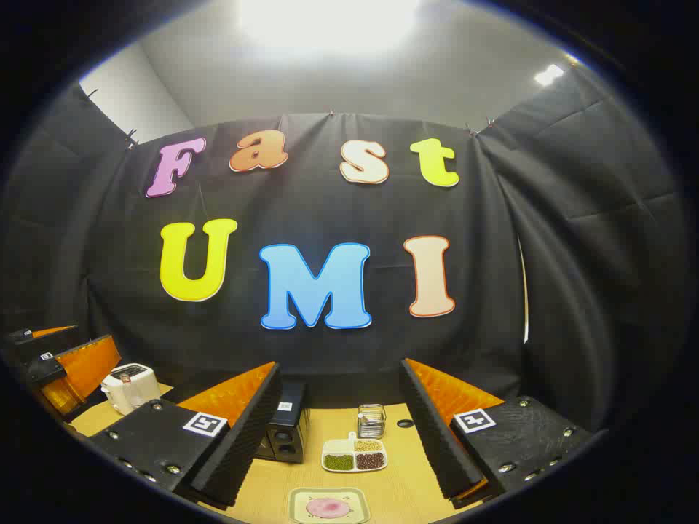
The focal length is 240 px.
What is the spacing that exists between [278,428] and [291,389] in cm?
16.8

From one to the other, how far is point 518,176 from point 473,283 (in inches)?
19.64

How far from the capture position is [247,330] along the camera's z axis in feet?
2.17

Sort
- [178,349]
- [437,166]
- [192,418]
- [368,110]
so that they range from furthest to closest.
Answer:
[368,110]
[437,166]
[178,349]
[192,418]

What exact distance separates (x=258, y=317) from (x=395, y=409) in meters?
0.58

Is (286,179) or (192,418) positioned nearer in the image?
(192,418)

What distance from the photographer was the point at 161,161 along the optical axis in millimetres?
691

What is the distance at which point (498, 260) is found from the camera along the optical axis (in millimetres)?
707

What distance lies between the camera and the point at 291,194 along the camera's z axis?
2.427ft

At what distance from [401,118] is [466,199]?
53.0 centimetres

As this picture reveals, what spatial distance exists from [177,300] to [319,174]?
2.340ft

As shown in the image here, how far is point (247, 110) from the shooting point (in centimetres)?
139.0

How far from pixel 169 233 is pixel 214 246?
0.22m

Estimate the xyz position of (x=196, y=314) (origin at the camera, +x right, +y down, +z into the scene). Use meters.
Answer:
(-0.510, 0.200, 0.641)

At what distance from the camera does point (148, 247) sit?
0.64 meters

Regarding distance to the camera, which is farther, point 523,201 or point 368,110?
point 368,110

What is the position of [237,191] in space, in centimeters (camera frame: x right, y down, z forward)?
(-39.3, -28.5, 71.9)

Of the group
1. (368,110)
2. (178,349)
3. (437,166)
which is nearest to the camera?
(178,349)

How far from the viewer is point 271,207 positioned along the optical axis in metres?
0.73

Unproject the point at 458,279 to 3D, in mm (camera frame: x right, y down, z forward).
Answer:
(374, 67, 735)

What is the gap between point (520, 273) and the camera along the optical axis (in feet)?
2.21

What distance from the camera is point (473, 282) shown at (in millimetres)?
730
